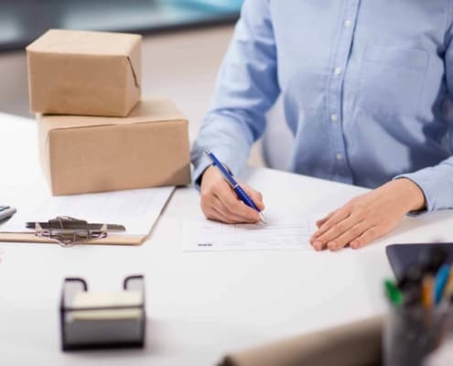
[request] How broad is the blue pen at pixel (x=234, y=184)?
[reply] 0.01 meters
[request] how long is the metal clip on clipboard at pixel (x=72, y=230)
1: 0.28 meters
2: 0.19 meters
3: 0.14 meters
[reply] 3
[request] The blue pen at pixel (x=234, y=184) length?
1: 0.13 meters
2: 0.52 meters
3: 1.02 meters
4: 0.26 meters
[reply] 1
[request] In the actual world, the cardboard box at pixel (x=115, y=149) is how far from the white paper at pixel (x=247, y=234)?
1: 1.07 meters
2: 0.53 meters
3: 0.26 meters
4: 0.13 meters
[reply] 3
[request] Give me the depth of the metal clip on clipboard at pixel (x=72, y=230).
1: 0.77 meters
2: 1.66 meters
3: 0.36 meters
[reply] 2
